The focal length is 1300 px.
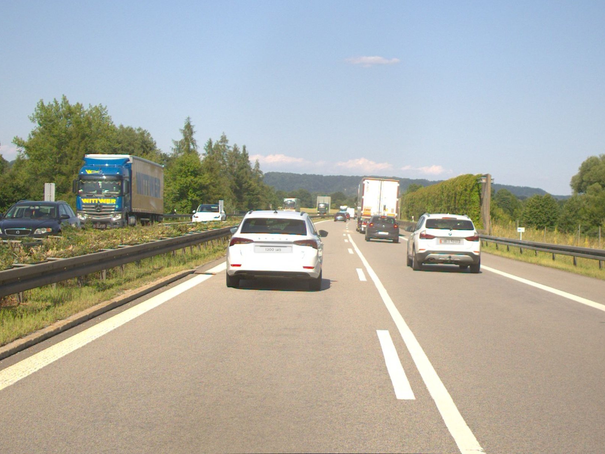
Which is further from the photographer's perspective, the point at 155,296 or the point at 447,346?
the point at 155,296

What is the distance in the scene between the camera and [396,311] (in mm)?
19250

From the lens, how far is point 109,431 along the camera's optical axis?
8697mm

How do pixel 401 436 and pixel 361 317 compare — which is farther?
pixel 361 317

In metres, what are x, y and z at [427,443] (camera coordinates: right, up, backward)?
(0.81, -1.39, -8.39)

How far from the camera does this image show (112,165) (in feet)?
227

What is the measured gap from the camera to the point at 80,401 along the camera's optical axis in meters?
9.98

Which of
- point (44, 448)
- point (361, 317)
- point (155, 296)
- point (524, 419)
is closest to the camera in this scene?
point (44, 448)

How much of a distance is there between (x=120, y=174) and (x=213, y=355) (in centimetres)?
5744

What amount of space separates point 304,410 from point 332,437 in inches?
48.6

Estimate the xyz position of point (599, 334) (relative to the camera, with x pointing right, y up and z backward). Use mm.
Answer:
(3757, -1352, -16326)

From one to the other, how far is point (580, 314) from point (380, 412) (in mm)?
10885

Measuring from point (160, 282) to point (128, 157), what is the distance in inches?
1916

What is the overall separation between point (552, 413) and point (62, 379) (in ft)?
13.7

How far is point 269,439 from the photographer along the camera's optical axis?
848cm

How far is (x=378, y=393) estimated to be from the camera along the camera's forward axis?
10.7 m

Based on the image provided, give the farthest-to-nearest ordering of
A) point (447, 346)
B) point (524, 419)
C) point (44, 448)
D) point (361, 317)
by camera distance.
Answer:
point (361, 317) > point (447, 346) > point (524, 419) > point (44, 448)

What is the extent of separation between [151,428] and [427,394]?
8.88ft

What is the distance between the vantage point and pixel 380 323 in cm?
1717

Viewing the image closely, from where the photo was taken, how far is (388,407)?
9874 millimetres

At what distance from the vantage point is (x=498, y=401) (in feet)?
33.5

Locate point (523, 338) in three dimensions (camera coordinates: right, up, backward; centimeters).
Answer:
(266, -133, -1557)
